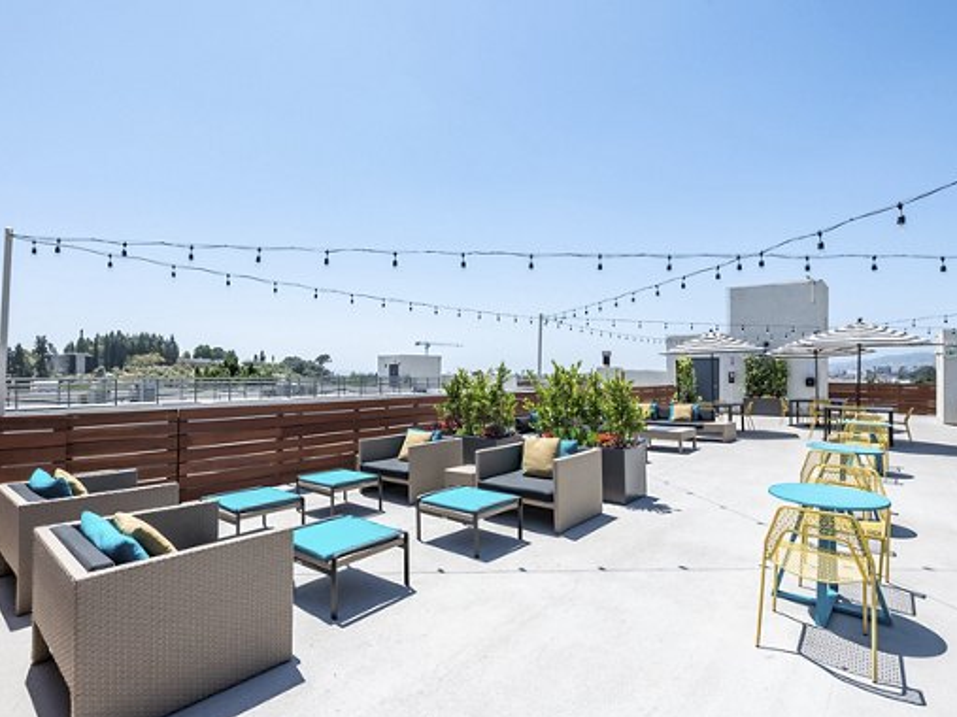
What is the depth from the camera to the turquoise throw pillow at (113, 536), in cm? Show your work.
Opposite edges: (83, 511), (144, 560)
Physical size across the line of sight ~ 35.0 cm
Size in pixels = sqrt((144 - 83)**2 + (560 - 511)**2) = 78 px
Focal length ~ 520 px
Distance = focal length * physical size / size in pixels = 520 * 35.0 / 78 = 233.3 cm
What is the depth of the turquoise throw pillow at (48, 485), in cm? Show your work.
Opposite edges: (29, 476), (70, 494)
Physical size across the line of sight ~ 30.9 cm
Size in pixels = sqrt((70 - 29)**2 + (494 - 476)**2) = 45 px
Distance = focal length * physical size / size in pixels = 520 * 30.9 / 45 = 357.1 cm
